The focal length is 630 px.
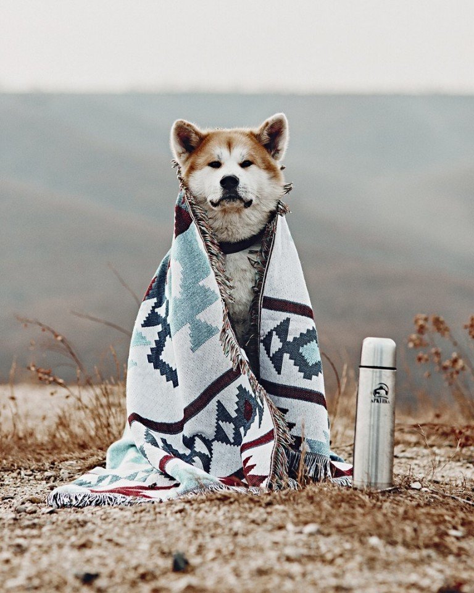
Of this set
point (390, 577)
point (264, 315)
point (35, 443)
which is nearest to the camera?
point (390, 577)

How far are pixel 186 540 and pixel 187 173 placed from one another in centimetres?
215

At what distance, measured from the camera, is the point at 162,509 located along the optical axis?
2826mm

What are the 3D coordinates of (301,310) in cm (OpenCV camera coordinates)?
(37, 8, 363)

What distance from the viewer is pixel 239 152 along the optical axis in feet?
11.9

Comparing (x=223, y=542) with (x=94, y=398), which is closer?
(x=223, y=542)

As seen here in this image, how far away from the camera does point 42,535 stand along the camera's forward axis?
8.44 feet

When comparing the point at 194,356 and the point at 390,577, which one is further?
the point at 194,356

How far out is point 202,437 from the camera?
3.63 meters

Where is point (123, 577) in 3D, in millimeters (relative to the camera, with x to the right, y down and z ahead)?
(-367, 905, 2049)

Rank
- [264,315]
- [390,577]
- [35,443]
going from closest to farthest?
[390,577], [264,315], [35,443]

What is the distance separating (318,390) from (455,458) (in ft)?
6.91

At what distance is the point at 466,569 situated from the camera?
216 centimetres

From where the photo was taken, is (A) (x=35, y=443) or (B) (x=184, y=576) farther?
(A) (x=35, y=443)

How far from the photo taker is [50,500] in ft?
10.9

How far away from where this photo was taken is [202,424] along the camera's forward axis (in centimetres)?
362

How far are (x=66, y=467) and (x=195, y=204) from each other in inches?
87.3

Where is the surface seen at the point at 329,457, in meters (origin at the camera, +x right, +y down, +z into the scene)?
(0.51, 0.90, 3.54)

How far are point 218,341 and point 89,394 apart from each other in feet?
7.32

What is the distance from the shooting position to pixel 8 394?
886 centimetres

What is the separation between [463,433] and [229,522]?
327 centimetres

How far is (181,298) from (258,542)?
164cm

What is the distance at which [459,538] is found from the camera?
243cm
